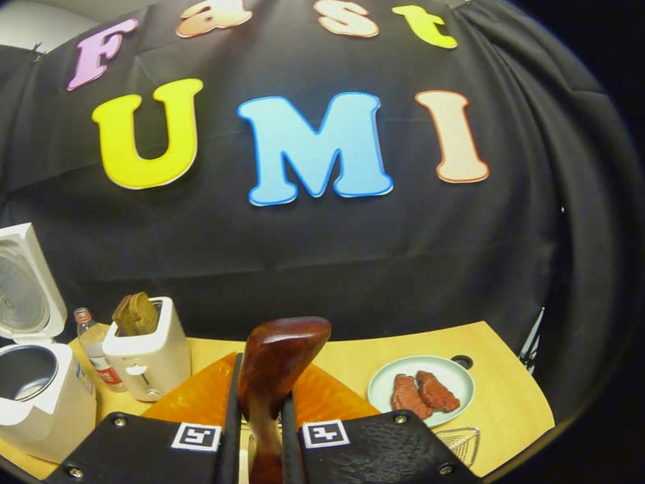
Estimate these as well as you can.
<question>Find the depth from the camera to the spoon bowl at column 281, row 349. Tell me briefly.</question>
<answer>Close to 7.4cm.</answer>
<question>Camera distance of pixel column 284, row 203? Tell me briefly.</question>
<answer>Roughly 60.4cm from the viewpoint.</answer>
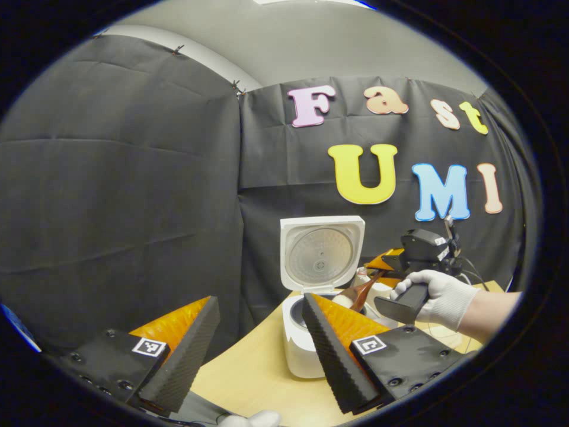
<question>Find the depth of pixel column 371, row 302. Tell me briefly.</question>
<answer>Close to 57.1cm.</answer>
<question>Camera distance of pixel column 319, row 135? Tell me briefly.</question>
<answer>Roughly 98.8cm from the viewpoint.</answer>
